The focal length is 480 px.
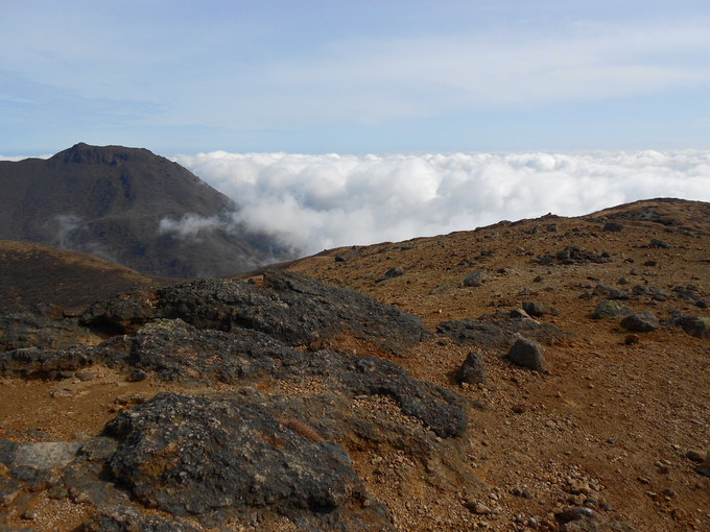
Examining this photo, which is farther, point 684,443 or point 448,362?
point 448,362

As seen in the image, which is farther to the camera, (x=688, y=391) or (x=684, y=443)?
(x=688, y=391)

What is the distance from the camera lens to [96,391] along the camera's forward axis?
7.88m

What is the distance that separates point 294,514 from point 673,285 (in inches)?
760

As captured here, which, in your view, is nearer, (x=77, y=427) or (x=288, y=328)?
(x=77, y=427)

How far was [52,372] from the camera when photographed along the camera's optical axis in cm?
834

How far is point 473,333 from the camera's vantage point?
13.1m

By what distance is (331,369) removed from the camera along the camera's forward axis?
31.1ft

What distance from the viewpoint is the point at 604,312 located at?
15.8m

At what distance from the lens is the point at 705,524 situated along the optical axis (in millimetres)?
7363

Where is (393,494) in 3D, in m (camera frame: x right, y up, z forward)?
(0.56, -3.36, 7.02)

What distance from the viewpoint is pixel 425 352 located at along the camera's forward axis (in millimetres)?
11914

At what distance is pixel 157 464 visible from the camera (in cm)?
574

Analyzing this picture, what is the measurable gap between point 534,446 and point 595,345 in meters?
5.79

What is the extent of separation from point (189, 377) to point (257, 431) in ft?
7.73

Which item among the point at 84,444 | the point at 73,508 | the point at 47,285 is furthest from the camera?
the point at 47,285

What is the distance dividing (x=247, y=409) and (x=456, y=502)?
11.3 ft

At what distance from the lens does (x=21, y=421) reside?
22.4ft

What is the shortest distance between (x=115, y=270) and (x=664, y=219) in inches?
2220

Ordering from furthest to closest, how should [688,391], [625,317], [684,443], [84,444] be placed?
[625,317], [688,391], [684,443], [84,444]

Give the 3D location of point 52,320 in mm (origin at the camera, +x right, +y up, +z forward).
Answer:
(-6503, -1179, 10297)

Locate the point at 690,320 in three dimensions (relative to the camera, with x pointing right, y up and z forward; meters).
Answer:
(10.18, -1.66, 14.52)

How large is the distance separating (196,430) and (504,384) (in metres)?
7.21
